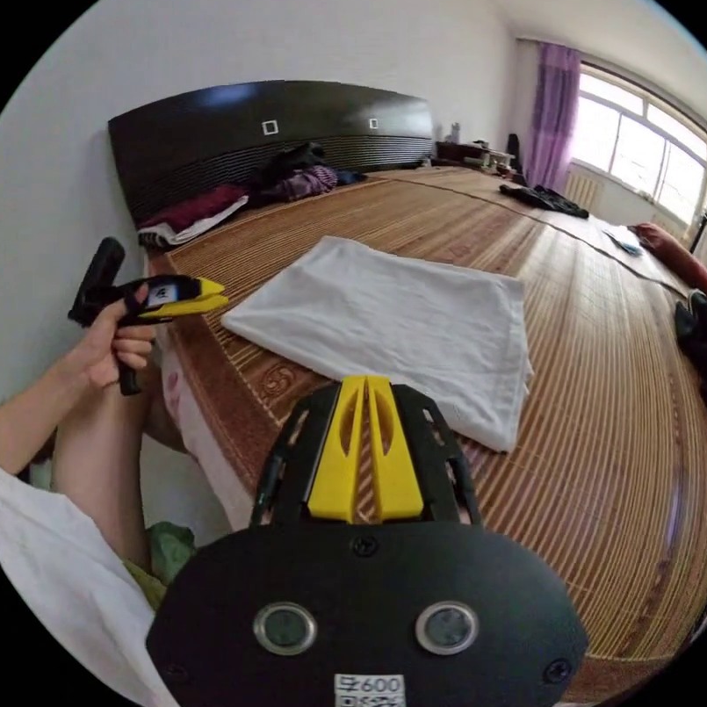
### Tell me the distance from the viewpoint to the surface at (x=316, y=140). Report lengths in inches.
63.6 inches

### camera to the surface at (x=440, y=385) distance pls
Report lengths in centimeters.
38.2 centimeters

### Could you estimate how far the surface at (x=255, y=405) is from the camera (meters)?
0.394 meters

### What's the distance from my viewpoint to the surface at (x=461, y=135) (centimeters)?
260.0 centimeters

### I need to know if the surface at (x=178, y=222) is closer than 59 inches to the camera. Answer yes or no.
yes

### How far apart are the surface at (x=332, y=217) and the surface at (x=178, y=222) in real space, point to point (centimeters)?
72.0 centimeters

